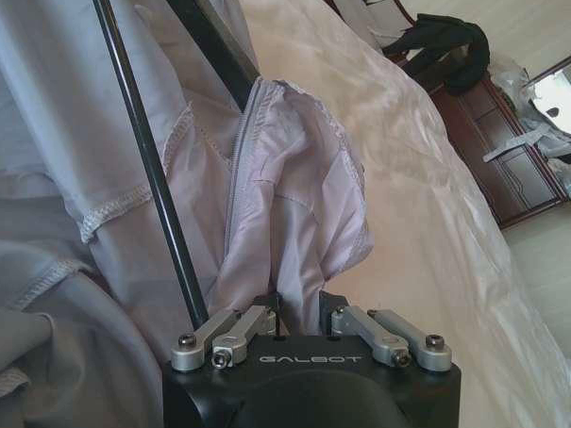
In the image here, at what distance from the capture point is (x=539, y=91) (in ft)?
9.15

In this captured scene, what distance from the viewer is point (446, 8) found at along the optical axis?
127.57 inches

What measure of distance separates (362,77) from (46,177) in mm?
742

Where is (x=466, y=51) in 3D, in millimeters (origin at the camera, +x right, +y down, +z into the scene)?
(1227, -1105, 2518)

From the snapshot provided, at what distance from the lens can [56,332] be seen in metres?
0.14

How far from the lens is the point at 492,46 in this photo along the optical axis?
9.937 feet

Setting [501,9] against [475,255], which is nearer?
[475,255]

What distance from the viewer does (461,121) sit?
2715mm

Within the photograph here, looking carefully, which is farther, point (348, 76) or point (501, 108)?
point (501, 108)

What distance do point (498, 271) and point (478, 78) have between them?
2189 millimetres

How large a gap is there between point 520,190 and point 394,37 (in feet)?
4.80

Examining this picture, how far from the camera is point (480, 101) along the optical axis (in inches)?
104.00

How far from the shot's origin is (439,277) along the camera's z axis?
21.07 inches

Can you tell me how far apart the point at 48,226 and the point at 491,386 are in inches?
20.96

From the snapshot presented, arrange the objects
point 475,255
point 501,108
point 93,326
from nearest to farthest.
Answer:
point 93,326 → point 475,255 → point 501,108

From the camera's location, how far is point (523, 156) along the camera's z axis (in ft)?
8.11

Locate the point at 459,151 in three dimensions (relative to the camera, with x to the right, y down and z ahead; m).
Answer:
(1.267, -0.459, 2.713)

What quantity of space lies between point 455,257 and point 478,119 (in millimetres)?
2368

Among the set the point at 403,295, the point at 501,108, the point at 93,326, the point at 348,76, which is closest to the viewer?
the point at 93,326

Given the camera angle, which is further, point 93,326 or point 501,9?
point 501,9

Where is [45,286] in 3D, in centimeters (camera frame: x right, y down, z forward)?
(-10.0, 3.0, 15.1)

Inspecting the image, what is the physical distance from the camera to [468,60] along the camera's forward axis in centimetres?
257.1

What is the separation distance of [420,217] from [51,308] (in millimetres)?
557
